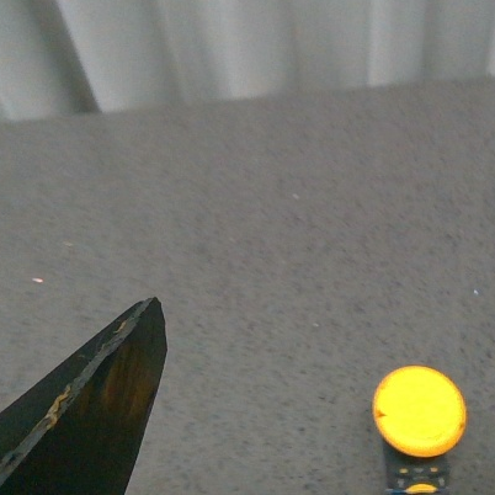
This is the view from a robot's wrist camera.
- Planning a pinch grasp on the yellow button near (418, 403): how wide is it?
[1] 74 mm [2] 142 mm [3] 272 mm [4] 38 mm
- [4]
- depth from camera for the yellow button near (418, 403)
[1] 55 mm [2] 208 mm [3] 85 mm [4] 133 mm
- [2]
